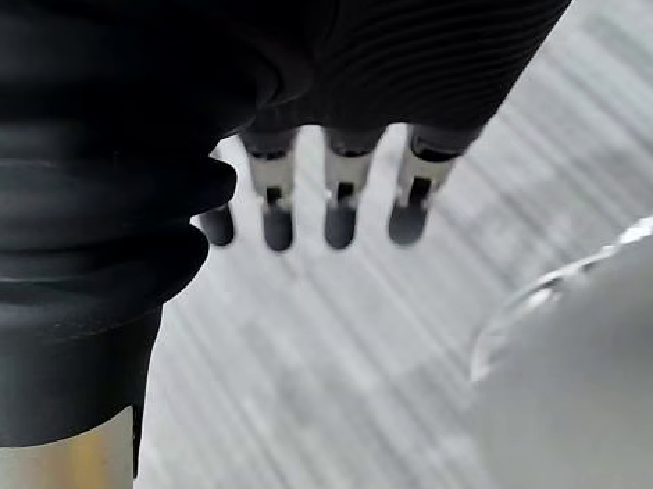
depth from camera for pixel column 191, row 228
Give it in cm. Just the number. 6.6
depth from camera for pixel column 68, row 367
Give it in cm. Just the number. 5.7
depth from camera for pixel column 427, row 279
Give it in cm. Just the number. 60.1
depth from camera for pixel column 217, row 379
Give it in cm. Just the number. 67.1
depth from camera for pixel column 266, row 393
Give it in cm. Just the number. 64.7
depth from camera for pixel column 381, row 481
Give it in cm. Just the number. 58.9
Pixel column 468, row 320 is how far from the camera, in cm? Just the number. 58.1
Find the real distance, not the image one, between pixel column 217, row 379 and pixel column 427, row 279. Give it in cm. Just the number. 37.4
